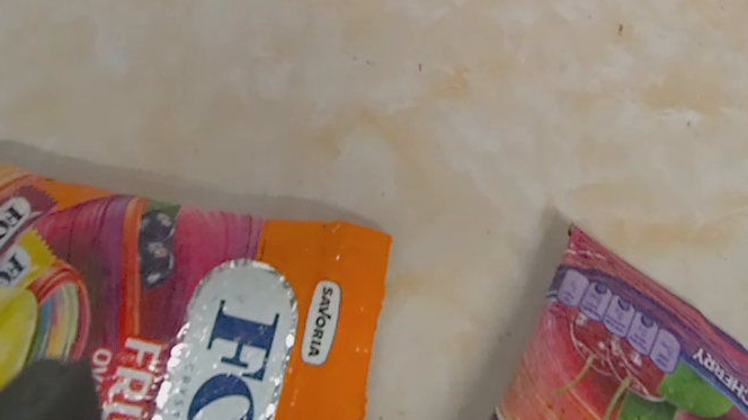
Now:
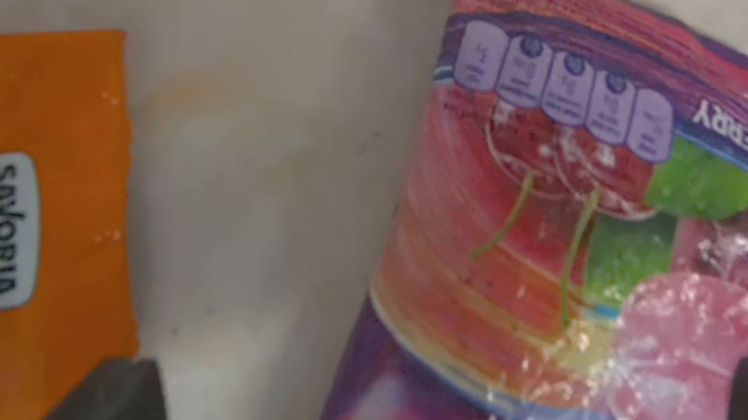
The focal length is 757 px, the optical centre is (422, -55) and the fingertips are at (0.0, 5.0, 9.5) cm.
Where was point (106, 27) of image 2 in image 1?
[385, 233]
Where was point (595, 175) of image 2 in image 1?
[628, 367]
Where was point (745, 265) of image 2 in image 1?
out of view
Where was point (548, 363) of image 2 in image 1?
out of view
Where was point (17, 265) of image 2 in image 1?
[322, 342]
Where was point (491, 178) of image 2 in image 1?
[570, 353]
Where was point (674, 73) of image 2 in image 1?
[684, 329]
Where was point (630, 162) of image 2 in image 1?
[650, 367]
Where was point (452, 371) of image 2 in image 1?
out of view
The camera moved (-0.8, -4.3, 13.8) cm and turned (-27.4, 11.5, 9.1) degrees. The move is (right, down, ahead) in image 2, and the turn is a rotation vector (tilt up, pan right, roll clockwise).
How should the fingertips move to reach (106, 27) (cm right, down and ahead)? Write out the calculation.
Same point in image 1: (385, 233)
Lens distortion: small, but non-square pixels can throw off triangulation
Depth ≈ 13.5 cm
Right of the camera = (x − centre x) × depth ÷ focal length = (106 − 422) × 13.5 ÷ 757 = -5.6 cm
Down from the camera = (y − centre y) × depth ÷ focal length = (27 − (-55)) × 13.5 ÷ 757 = 1.5 cm
Offset = (right, down, depth) − fingertips = (-5.6, 1.5, 13.5) − (0.0, 5.0, 9.5) = (-5.6, -3.5, 4.0) cm
If I closed now, would that point be between the fingertips? no
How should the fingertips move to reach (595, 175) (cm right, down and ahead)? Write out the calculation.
Same point in image 1: (628, 367)
Lens distortion: small, but non-square pixels can throw off triangulation
Depth ≈ 13.3 cm
Right of the camera ≈ 3.0 cm
Down from the camera ≈ 3.8 cm
Offset = (right, down, depth) − fingertips = (3.0, 3.8, 13.3) − (0.0, 5.0, 9.5) = (3.0, -1.2, 3.8) cm
If I closed now, would that point be between the fingertips? no
